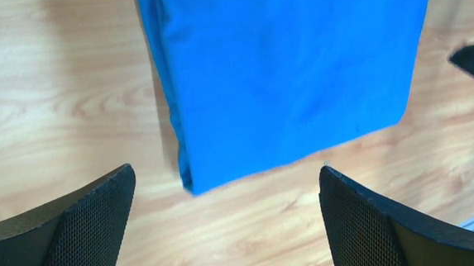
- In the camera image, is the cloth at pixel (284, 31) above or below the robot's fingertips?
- Above
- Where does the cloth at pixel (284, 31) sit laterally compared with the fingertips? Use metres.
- Right: 0.044 metres
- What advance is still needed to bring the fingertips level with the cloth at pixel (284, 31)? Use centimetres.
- 14.0 centimetres
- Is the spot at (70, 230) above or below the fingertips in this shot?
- Below
